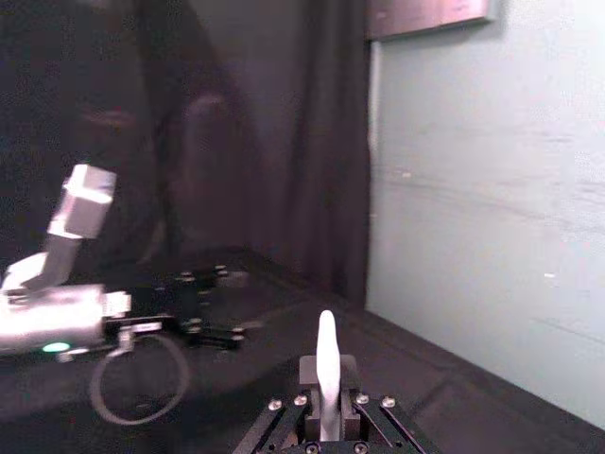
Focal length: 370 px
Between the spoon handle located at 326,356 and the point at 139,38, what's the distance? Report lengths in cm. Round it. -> ~73 centimetres.
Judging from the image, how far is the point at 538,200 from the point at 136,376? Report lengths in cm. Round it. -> ~70 centimetres.
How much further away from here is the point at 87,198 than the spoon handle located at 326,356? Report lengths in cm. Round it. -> ~12 centimetres.
